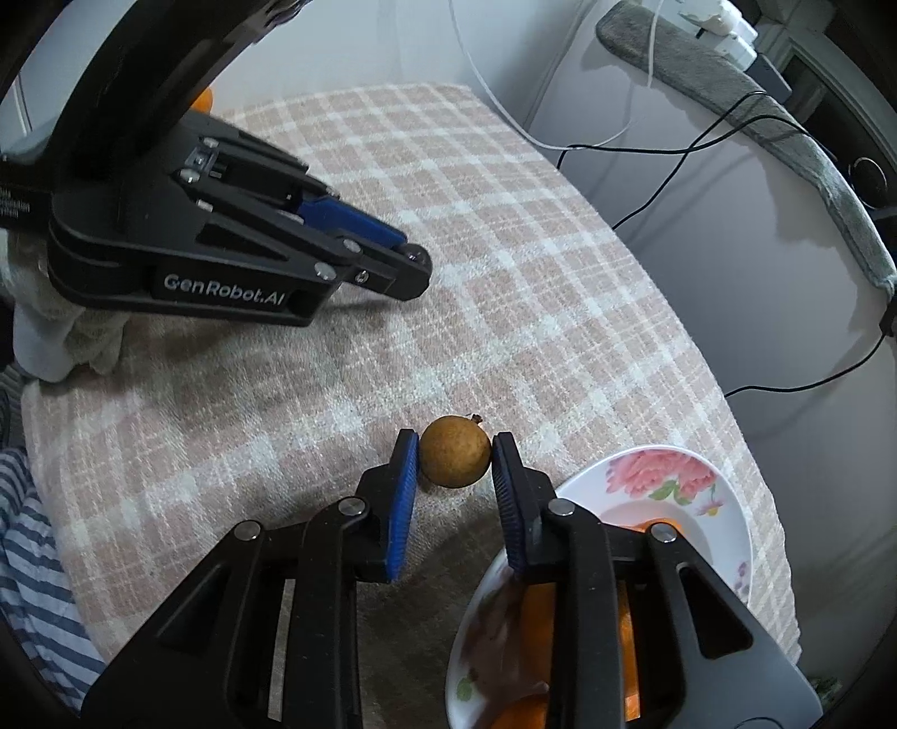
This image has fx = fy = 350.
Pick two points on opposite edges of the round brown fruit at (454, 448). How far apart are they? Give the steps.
Actual span ~ 2.7 cm
Endpoints: (454, 415), (454, 489)
Span in the image = 489 - 415 = 74 px
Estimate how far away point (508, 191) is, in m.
0.228
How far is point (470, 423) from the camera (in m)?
0.120
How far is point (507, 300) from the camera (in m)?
0.184
